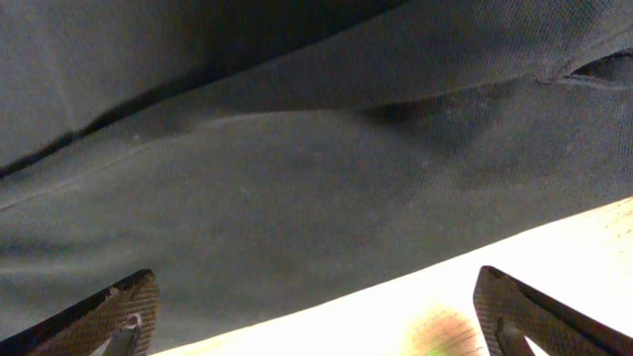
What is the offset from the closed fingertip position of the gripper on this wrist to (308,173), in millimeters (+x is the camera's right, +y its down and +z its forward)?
(-2, -36, 54)

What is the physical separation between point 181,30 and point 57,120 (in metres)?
0.081

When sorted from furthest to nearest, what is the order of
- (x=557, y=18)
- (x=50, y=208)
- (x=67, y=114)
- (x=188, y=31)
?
(x=50, y=208), (x=67, y=114), (x=188, y=31), (x=557, y=18)

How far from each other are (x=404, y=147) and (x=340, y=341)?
0.121m

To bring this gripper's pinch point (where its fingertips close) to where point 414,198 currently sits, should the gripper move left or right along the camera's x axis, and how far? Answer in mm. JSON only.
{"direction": "right", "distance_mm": 46}

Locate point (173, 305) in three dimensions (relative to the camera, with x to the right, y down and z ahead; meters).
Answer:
(-0.085, 0.078, 0.193)

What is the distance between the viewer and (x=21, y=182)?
172 mm

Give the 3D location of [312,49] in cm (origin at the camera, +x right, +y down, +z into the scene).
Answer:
(-0.1, -5.0, 12.6)

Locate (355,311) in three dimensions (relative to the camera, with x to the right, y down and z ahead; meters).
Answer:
(0.023, 0.075, 0.176)

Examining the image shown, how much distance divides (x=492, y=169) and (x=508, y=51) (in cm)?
4.7

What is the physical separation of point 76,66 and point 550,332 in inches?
7.55

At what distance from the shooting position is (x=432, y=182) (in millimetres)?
142

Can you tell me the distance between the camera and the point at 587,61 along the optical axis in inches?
4.50

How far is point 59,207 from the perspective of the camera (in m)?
0.176

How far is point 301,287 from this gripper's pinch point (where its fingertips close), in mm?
84

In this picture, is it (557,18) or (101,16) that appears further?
(101,16)

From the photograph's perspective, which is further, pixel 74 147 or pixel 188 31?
pixel 74 147

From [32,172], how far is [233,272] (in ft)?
0.391

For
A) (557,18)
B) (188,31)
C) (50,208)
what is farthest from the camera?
(50,208)

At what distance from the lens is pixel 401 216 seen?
0.493 feet

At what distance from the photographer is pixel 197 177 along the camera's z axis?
15.7 centimetres

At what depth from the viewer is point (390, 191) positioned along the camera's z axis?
0.146 m

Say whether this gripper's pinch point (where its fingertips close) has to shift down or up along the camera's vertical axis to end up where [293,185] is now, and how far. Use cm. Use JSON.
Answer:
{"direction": "up", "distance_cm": 3.1}

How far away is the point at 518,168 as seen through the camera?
134 millimetres

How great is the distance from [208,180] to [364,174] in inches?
2.97

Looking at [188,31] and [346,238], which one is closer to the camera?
[188,31]

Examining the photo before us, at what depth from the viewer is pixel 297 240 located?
163 millimetres
